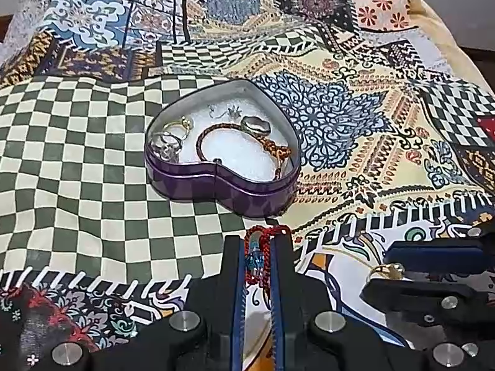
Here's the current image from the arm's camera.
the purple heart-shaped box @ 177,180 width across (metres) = 0.101
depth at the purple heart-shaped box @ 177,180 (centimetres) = 23.4
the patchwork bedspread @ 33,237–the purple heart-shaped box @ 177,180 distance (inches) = 3.8
